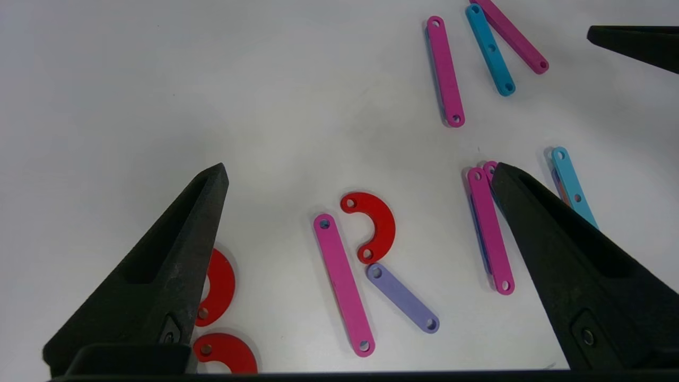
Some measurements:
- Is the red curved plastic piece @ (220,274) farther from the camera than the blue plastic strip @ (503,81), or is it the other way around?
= blue plastic strip
